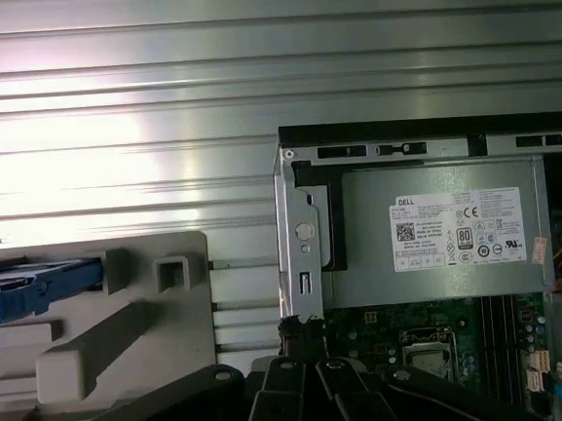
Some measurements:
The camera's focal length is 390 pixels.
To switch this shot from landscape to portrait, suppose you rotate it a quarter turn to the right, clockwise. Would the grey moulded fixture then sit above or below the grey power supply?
above
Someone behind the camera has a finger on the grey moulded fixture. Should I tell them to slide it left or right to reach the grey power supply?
right
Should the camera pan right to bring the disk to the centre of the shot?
no
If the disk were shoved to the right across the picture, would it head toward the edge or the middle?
the middle
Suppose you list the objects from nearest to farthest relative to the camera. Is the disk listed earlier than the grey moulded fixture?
yes
